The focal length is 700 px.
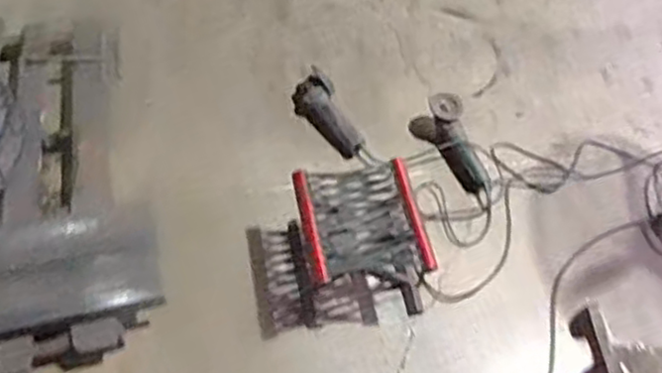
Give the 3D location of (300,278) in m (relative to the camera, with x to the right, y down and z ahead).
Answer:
(-0.072, 0.217, 1.650)

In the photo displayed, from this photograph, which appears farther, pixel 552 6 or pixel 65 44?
pixel 552 6

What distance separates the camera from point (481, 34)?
2218 mm

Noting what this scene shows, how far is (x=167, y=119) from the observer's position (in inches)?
75.48

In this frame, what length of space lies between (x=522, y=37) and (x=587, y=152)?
483 mm

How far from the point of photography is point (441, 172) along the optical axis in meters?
1.851

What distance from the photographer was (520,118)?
200.0 centimetres

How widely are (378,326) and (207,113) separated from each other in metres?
0.775

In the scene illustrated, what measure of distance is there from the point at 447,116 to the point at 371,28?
0.463 m

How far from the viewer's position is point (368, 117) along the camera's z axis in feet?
6.362

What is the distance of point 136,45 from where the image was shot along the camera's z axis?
2056 mm

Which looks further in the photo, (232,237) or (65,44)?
(65,44)

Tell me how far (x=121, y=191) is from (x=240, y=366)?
53.0cm

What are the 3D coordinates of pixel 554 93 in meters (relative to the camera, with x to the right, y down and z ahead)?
(0.656, -0.272, 2.044)

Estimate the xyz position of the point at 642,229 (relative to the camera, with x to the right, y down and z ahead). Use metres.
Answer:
(0.784, 0.108, 1.751)

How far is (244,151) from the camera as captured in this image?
195.9cm

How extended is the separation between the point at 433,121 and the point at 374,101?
0.626 feet

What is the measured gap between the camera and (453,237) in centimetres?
177.4

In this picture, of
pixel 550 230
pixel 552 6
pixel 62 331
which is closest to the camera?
pixel 62 331

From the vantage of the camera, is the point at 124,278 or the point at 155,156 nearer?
the point at 124,278

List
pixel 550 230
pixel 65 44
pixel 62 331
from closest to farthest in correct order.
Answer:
pixel 62 331 → pixel 550 230 → pixel 65 44

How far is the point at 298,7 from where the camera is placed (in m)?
2.240

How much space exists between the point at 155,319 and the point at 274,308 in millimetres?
270
